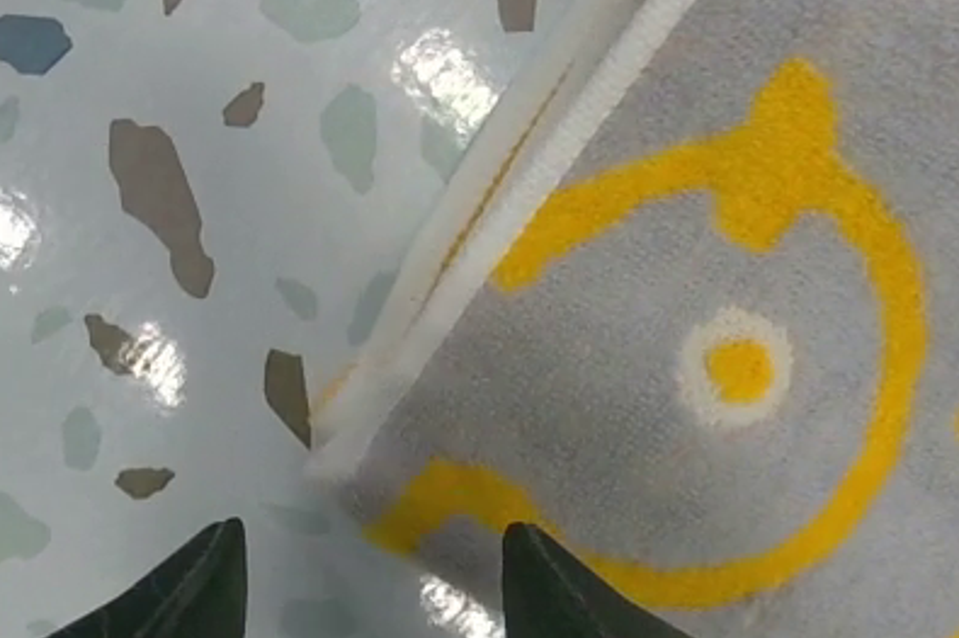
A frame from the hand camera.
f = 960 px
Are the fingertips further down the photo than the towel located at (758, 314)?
yes

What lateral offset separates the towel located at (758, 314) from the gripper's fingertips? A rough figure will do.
right by 6 cm

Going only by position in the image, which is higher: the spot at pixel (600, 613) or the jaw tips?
the jaw tips

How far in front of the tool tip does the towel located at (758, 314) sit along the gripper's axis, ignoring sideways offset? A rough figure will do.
3 cm

